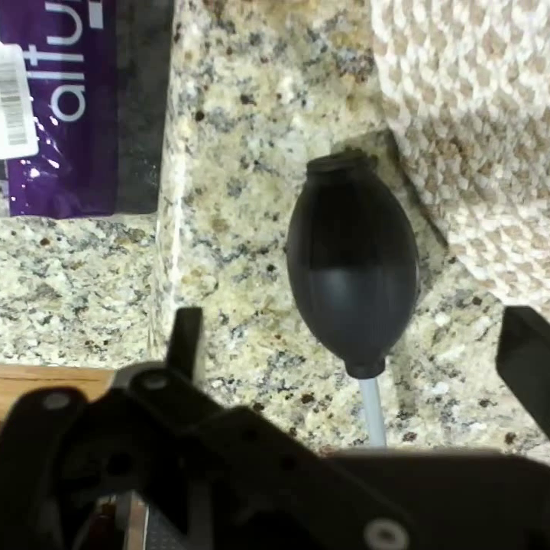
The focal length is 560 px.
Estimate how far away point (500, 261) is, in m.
0.269
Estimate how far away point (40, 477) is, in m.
0.088
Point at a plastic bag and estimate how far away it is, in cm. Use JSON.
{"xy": [93, 44], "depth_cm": 27.9}
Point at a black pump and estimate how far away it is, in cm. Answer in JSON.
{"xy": [351, 250], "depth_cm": 21.4}
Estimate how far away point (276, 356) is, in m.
0.275
